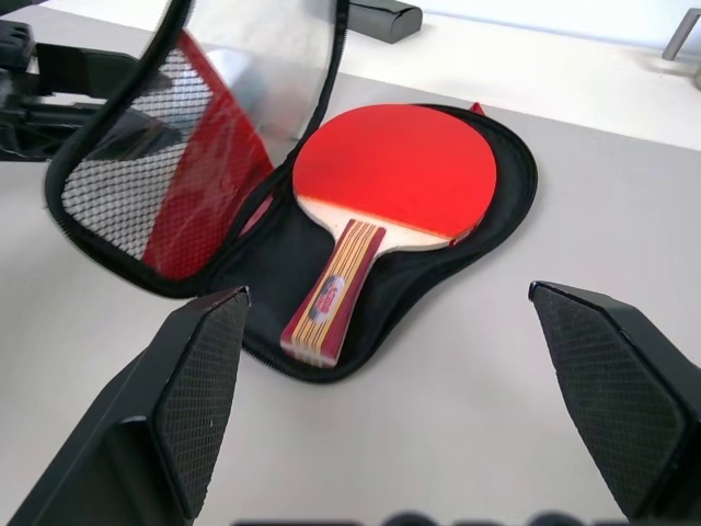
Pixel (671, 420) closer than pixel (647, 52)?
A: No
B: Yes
B
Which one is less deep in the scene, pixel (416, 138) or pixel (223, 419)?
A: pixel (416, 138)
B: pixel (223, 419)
B
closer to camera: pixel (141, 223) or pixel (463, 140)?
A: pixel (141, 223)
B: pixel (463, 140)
A
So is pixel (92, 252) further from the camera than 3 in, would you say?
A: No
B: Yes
B
